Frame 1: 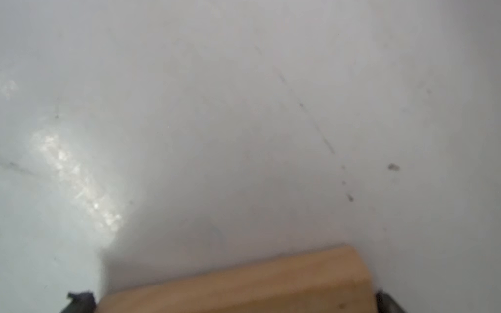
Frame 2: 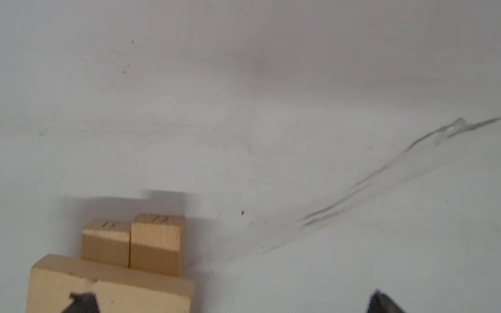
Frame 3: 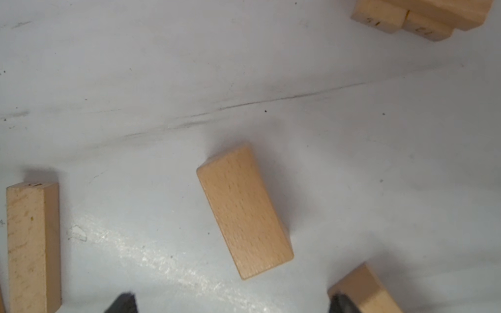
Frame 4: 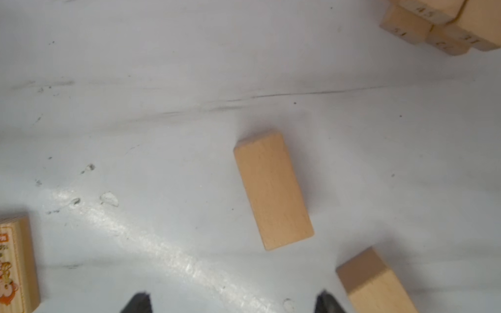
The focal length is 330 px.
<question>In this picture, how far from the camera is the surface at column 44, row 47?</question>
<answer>Estimated at 21.0 centimetres.</answer>
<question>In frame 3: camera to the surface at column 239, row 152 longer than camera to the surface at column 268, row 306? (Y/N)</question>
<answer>N</answer>
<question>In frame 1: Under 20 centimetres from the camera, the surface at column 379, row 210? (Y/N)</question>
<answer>Y</answer>
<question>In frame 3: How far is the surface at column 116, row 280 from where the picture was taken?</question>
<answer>Roughly 21.0 centimetres from the viewpoint.</answer>
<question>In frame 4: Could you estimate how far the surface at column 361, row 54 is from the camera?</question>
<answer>Somewhere near 21.0 centimetres.</answer>
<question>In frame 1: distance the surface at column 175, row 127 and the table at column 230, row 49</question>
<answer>Close to 2.5 centimetres.</answer>
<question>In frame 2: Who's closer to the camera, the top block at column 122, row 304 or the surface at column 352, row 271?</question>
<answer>The top block at column 122, row 304.</answer>
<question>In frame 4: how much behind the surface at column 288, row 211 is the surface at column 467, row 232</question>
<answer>Just about 3.2 centimetres.</answer>
